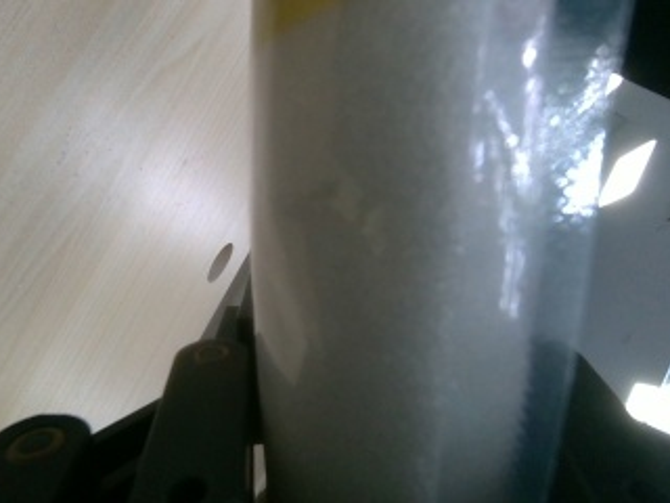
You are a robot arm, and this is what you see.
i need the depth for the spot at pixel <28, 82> About 17.9 centimeters.
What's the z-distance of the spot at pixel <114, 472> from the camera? Maybe 6.4 centimeters.
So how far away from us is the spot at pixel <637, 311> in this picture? About 269.6 centimeters.
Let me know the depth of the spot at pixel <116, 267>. Its depth is about 31.7 centimeters.
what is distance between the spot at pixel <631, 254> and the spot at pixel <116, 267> 308.5 centimeters or so.
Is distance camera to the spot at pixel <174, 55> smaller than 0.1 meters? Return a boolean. false
